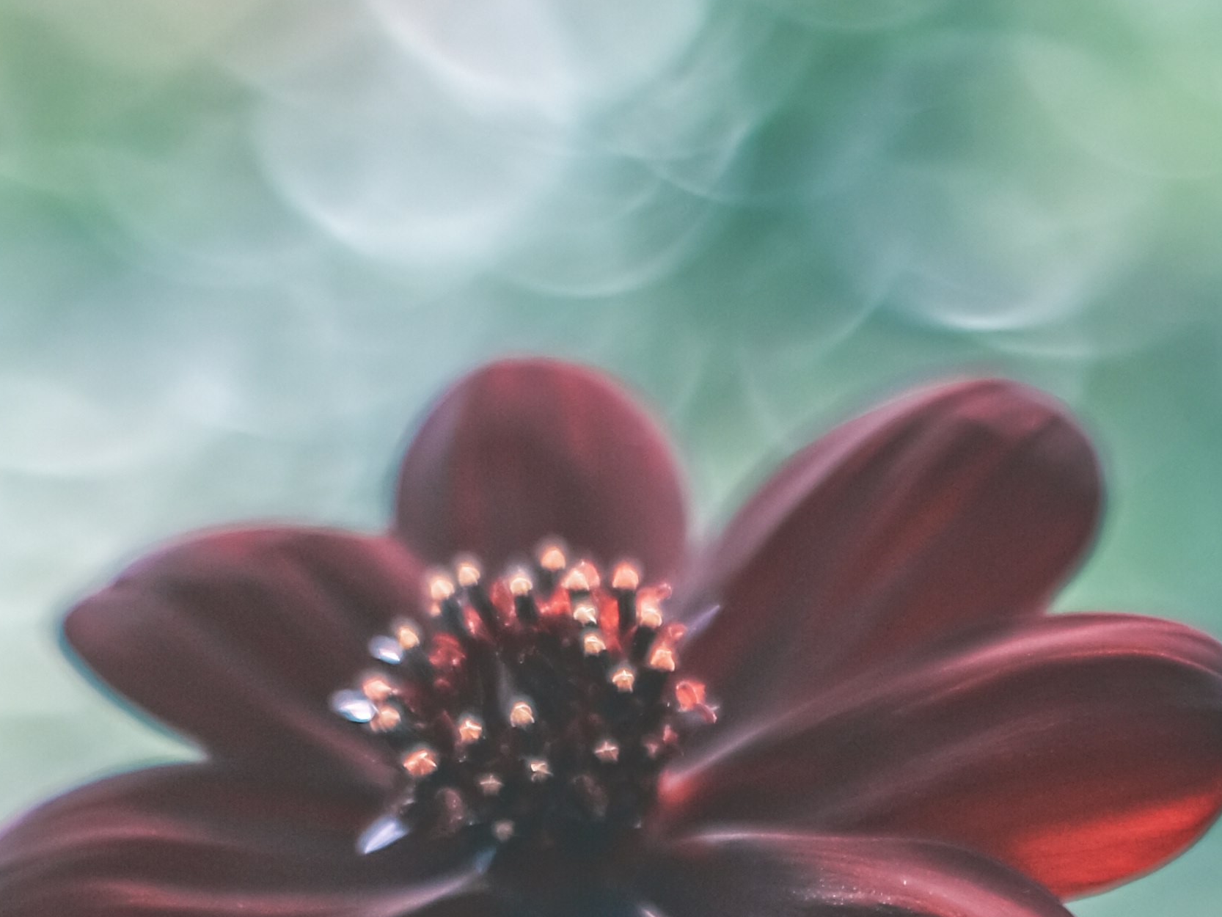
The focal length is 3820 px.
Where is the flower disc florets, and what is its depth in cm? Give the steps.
Position in the image: (531, 700)
Endpoints: (372, 735), (679, 654)
Apparent size = sqrt((679 - 372)**2 + (735 - 654)**2) = 318 px
Actual size ~ 1.1 cm
Distance from the camera = focal length * actual size / apparent size = 3820 * 1.1 / 318 = 13.2 cm
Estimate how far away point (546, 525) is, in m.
0.140
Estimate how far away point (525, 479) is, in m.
0.141
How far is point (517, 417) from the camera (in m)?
0.141
